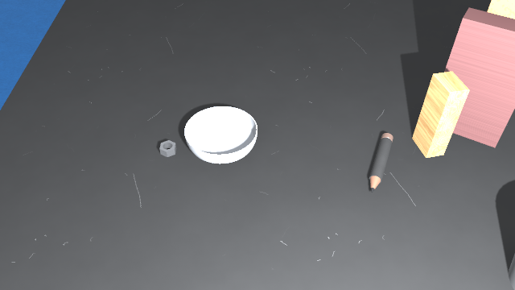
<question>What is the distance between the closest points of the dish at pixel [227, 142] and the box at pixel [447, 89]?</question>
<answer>About 21.1 centimetres.</answer>
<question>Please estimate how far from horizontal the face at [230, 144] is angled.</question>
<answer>About 0 degrees.</answer>
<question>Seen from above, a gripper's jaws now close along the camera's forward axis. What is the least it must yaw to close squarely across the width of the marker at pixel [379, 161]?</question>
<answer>About 69 degrees.</answer>
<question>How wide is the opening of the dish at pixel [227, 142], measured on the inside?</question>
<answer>About 9.4 centimetres.</answer>
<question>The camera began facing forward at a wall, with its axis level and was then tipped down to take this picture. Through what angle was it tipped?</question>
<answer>About 44 degrees.</answer>
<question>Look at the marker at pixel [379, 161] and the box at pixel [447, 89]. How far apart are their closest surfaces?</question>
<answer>About 3.0 centimetres.</answer>
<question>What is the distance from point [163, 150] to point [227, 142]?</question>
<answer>About 8.4 centimetres.</answer>
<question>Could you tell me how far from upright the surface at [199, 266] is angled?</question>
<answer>About 90 degrees.</answer>
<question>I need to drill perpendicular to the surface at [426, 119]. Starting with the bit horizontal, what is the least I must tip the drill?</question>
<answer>About 0 degrees.</answer>
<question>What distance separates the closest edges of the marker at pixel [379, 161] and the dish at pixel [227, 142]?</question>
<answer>About 15.2 centimetres.</answer>
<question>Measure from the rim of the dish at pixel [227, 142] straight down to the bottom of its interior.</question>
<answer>About 1.7 centimetres.</answer>
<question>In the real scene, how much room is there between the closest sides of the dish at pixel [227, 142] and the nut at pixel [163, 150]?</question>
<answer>About 1.4 centimetres.</answer>
